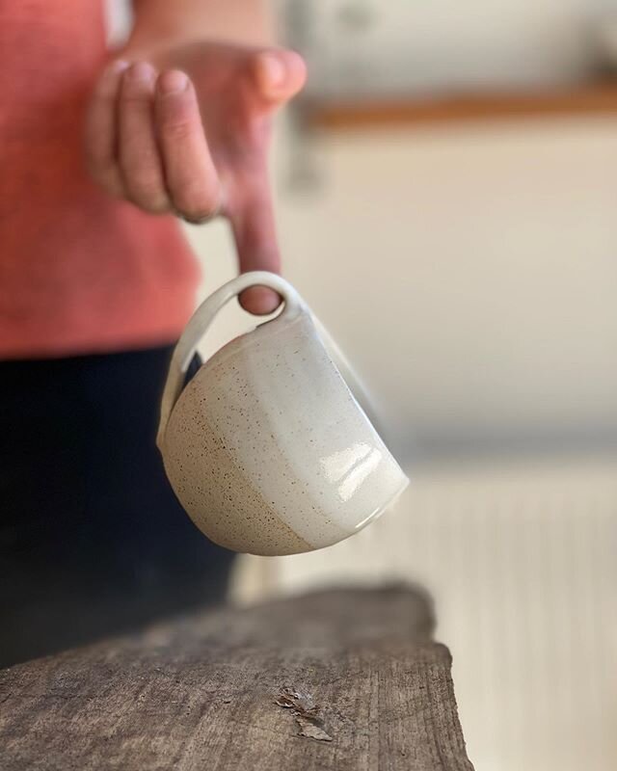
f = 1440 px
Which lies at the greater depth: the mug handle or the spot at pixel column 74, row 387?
Comparing the mug handle with the spot at pixel column 74, row 387, the object at greater depth is the spot at pixel column 74, row 387.
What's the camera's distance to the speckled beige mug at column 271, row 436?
The distance between the camera and the speckled beige mug at column 271, row 436 comes out to 22.6 in.
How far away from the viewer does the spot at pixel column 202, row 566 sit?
The depth of the spot at pixel column 202, row 566 is 31.9 in.
